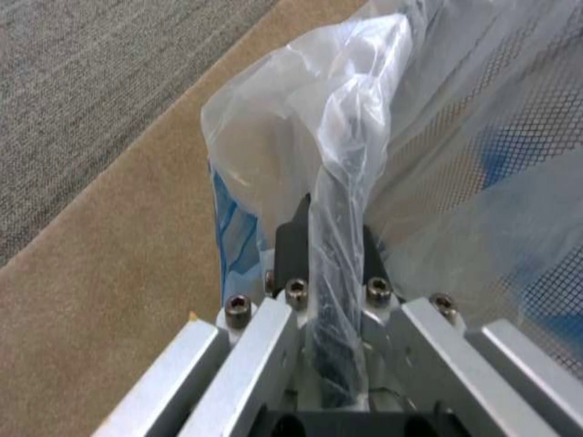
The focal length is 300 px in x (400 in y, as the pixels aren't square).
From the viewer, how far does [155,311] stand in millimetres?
388

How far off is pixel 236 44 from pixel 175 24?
0.372 ft

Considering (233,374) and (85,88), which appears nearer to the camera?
(233,374)

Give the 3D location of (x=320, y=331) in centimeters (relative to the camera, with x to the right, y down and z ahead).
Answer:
(1.0, 2.7, 9.8)

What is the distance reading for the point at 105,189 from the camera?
41.5 cm

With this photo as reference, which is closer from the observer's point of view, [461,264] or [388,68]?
[388,68]

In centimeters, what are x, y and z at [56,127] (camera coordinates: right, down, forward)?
(-33.8, -10.2, 42.3)

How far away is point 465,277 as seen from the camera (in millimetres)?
233

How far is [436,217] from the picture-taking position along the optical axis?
234 millimetres

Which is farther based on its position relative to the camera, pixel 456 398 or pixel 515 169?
pixel 515 169

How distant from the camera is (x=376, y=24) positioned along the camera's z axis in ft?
0.474

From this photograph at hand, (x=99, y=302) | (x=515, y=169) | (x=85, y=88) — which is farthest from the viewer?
(x=85, y=88)

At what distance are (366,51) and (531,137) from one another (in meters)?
0.128

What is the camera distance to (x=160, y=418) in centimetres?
6.4

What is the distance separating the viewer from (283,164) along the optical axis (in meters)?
0.161

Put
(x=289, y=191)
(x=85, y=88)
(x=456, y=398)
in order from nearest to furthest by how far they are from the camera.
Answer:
(x=456, y=398)
(x=289, y=191)
(x=85, y=88)

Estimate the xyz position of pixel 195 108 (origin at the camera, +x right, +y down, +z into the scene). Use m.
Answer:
(-0.162, -0.143, 0.504)

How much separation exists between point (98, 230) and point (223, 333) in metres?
0.391

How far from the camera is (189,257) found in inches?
16.67

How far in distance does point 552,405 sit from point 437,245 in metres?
0.189

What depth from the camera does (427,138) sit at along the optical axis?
0.203 metres

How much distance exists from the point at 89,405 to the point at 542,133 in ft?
1.508

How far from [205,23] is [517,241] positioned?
1.883ft
